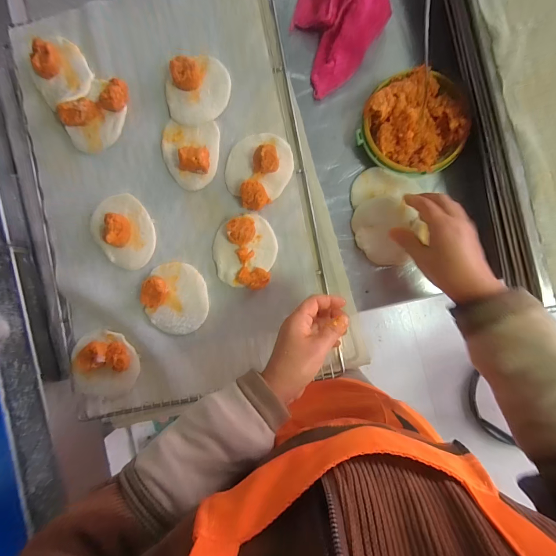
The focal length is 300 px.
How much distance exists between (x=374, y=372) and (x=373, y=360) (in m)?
0.05

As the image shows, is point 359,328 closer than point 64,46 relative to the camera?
No

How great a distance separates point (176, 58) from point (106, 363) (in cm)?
43.2

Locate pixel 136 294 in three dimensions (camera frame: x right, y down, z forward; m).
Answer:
(-0.204, 0.024, 0.433)

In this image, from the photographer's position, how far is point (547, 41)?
348 mm

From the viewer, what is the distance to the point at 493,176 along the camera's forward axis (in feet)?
1.28

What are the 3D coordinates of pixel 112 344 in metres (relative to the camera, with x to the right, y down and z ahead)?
(-0.232, 0.093, 0.421)

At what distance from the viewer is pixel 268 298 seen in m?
0.42

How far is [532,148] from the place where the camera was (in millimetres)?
348

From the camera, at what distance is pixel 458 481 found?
19.1cm

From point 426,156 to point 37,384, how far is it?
2.059 feet

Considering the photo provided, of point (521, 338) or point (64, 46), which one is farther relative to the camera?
point (64, 46)

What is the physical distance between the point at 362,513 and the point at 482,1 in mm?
523

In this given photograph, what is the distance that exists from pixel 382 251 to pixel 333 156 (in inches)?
6.25

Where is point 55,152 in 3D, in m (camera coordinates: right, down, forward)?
(-0.328, -0.186, 0.445)

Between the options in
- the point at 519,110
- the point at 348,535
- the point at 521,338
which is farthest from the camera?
the point at 519,110

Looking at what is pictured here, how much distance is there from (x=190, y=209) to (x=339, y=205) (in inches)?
8.54

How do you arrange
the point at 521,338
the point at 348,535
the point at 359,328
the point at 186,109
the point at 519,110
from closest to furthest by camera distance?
1. the point at 348,535
2. the point at 521,338
3. the point at 519,110
4. the point at 186,109
5. the point at 359,328

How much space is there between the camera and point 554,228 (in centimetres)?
34.8

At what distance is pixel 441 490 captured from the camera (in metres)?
0.18

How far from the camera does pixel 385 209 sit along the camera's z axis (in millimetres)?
429

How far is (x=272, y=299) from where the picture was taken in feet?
1.38

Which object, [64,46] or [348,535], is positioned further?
[64,46]
